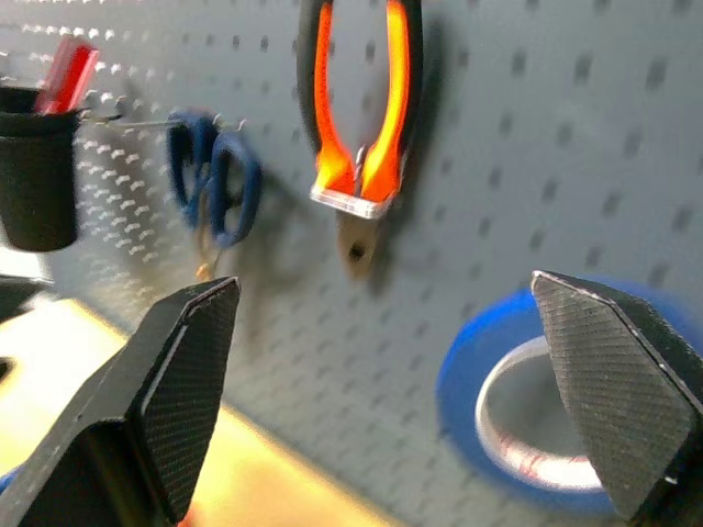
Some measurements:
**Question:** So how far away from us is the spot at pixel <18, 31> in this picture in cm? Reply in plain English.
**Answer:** 36.9 cm.

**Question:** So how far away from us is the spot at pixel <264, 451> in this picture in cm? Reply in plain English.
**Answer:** 36.7 cm.

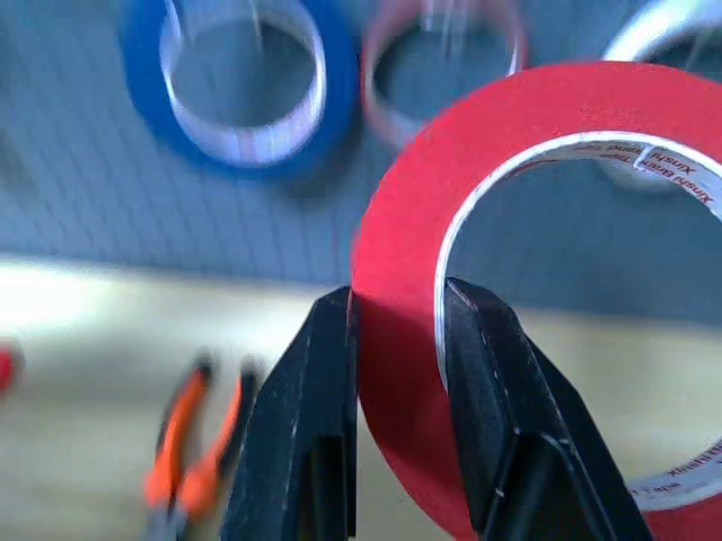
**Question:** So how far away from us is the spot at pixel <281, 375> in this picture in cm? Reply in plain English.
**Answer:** 6.9 cm.

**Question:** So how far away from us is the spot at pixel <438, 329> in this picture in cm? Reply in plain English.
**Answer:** 9.0 cm.

